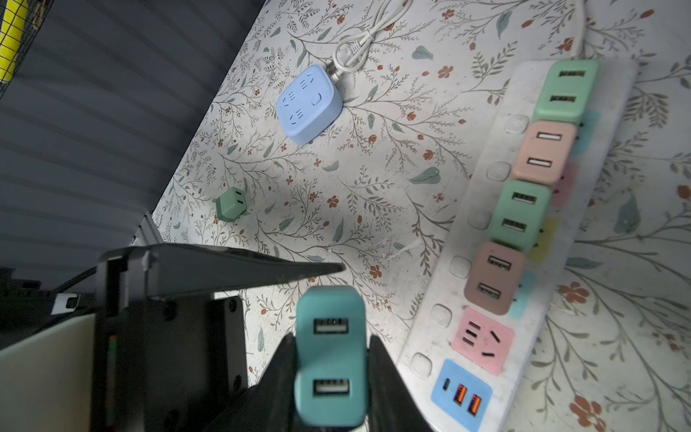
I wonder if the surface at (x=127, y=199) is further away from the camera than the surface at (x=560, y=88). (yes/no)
Yes.
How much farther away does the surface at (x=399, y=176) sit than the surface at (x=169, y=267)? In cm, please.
18.7 centimetres.
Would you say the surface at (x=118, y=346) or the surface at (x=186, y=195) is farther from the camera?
The surface at (x=186, y=195).
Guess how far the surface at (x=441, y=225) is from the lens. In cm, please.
25.0 centimetres.
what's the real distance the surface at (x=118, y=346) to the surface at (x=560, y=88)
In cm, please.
27.5 centimetres.
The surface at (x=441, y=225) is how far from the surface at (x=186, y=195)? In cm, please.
52.2 centimetres.
